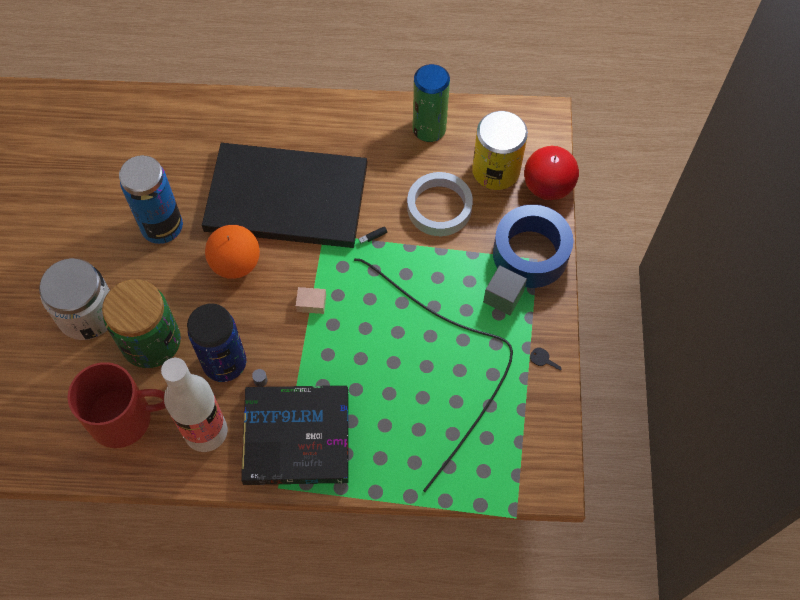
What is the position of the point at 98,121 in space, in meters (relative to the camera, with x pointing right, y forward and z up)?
(-0.476, 1.676, 0.282)

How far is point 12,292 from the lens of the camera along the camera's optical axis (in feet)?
5.082

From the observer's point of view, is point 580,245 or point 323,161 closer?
point 323,161

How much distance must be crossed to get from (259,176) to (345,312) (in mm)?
256

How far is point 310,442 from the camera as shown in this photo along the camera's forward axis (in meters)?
1.429

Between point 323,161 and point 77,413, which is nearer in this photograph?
point 77,413

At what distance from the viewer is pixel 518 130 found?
5.057 feet

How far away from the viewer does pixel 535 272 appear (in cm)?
151.2

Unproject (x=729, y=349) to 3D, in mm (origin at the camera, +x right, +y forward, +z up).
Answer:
(490, 1582, -74)

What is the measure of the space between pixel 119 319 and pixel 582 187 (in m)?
1.240

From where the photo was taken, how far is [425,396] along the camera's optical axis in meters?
1.483

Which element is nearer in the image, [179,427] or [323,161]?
[179,427]

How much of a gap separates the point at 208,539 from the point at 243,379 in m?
0.625

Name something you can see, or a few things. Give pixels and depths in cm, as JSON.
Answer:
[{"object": "can", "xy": [430, 102], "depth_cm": 156.4}]

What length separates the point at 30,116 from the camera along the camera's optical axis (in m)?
1.680

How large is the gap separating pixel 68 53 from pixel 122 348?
4.200 ft

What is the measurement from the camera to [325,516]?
2019 mm

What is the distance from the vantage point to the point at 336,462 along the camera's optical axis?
4.650 ft
